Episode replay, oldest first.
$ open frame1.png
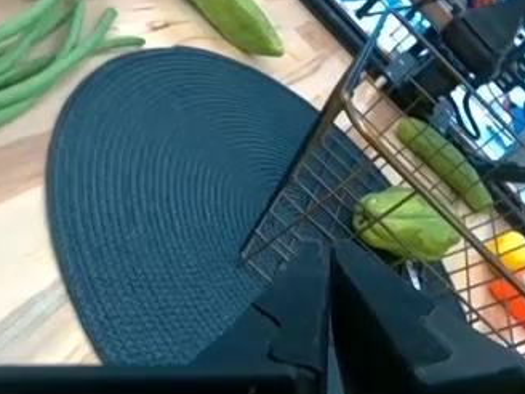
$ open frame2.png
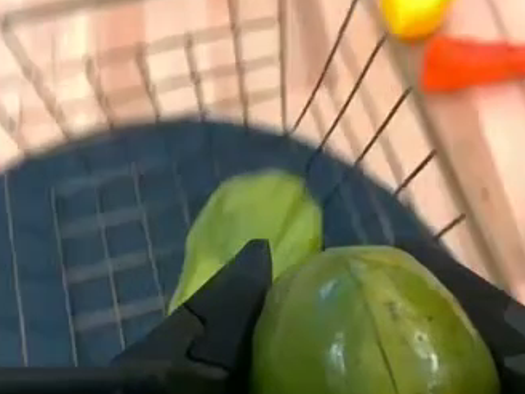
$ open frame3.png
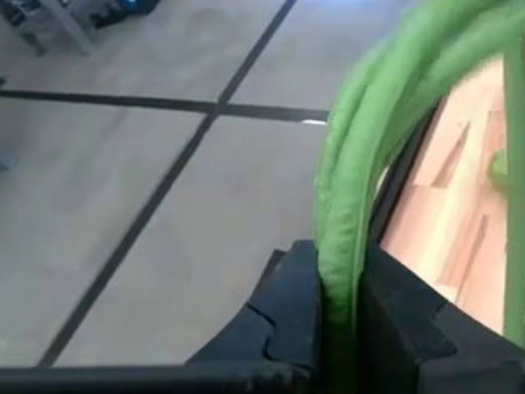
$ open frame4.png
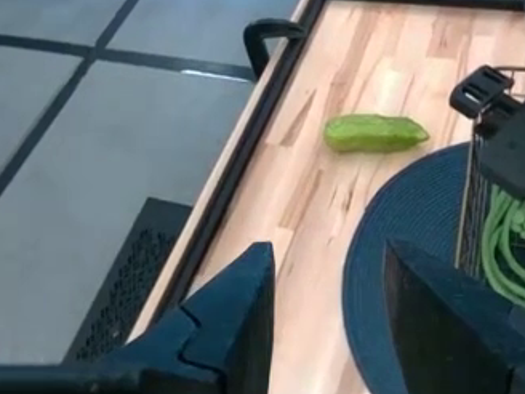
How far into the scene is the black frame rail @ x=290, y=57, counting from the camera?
776 millimetres
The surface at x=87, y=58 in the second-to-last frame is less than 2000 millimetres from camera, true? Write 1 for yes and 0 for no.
0
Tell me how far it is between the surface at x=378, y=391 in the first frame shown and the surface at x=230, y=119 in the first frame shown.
356 millimetres
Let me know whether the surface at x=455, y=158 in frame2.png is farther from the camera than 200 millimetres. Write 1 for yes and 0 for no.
1
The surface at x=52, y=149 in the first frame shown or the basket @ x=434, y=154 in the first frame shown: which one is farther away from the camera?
the basket @ x=434, y=154 in the first frame shown
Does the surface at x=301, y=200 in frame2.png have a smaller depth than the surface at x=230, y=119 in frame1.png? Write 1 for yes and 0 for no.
1
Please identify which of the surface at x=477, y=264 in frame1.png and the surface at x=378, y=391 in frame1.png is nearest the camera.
the surface at x=378, y=391 in frame1.png
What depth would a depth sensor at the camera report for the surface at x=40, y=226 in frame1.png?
250 millimetres
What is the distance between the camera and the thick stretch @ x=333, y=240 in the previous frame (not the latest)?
89 millimetres
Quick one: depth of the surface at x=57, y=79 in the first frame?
309 millimetres
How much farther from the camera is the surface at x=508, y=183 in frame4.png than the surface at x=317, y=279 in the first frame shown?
306 millimetres
